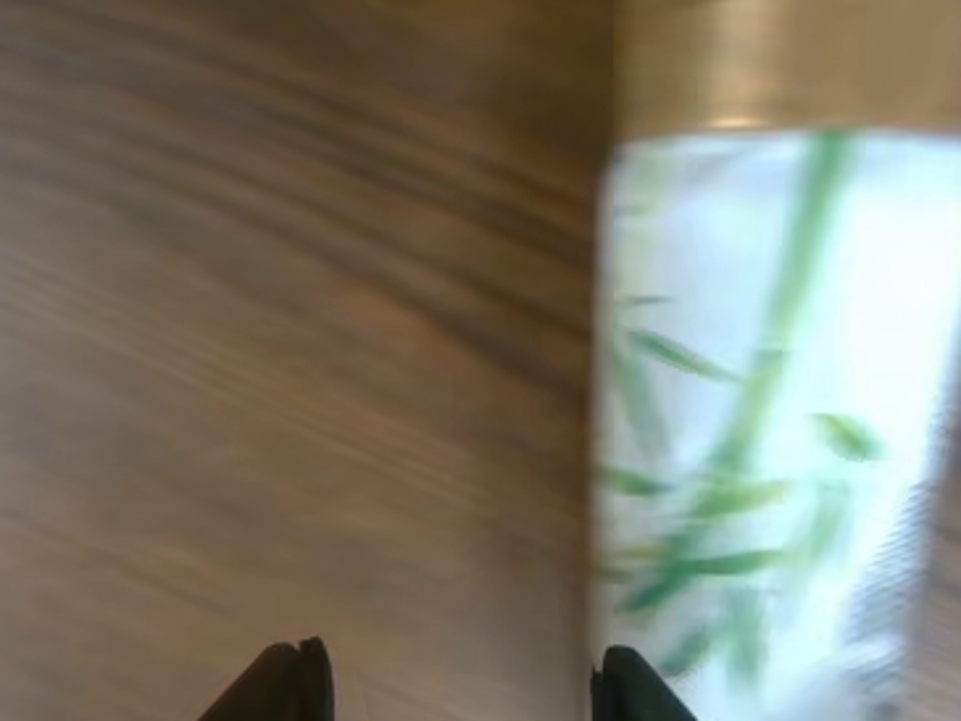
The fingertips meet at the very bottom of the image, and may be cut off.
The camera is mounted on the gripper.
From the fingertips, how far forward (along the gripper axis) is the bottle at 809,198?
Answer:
That'd be 2.6cm.
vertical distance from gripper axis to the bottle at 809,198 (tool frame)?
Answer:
The bottle at 809,198 is 5.0cm up.
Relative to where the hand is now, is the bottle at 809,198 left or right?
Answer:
Right, judging by the image.
